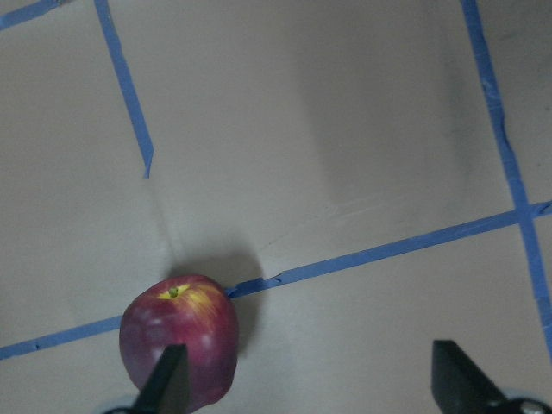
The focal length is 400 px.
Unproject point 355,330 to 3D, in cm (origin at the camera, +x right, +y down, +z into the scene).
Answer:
(5.7, 9.1, 29.6)

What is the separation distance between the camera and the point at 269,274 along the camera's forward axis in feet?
0.969

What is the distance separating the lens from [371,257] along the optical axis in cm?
28.8

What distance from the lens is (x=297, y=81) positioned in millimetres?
278

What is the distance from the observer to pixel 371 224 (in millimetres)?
286

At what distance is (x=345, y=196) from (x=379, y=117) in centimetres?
5.9

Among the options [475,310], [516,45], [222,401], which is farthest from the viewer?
[222,401]

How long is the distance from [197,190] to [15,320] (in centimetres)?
18.1

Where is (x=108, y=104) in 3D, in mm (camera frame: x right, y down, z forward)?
(-122, -74, 289)

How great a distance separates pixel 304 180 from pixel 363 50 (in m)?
0.097

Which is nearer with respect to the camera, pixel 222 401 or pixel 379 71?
pixel 379 71

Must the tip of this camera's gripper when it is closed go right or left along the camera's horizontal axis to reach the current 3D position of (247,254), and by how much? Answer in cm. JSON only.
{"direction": "left", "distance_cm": 3.4}

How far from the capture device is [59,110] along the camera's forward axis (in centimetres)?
29.3

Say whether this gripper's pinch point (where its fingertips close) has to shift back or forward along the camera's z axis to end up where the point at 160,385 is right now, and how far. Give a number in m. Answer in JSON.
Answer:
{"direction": "back", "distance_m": 0.043}

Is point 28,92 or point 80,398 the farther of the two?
point 80,398

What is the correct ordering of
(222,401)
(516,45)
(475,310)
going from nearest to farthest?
(516,45) → (475,310) → (222,401)

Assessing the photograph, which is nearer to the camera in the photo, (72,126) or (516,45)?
(516,45)

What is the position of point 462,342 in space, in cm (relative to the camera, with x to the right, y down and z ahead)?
(13.4, 9.9, 29.1)

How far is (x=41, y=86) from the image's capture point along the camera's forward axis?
0.957 feet

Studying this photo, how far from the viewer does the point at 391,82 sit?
0.273 meters

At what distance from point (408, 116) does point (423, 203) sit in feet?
0.199

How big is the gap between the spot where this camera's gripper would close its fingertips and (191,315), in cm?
10.3

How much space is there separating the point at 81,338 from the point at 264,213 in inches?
6.90

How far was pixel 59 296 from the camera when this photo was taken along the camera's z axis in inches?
12.20

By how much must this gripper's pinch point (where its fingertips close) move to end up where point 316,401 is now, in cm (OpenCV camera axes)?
(1.7, 9.0, 14.4)

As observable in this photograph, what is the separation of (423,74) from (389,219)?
3.98 inches

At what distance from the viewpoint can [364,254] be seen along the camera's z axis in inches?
11.34
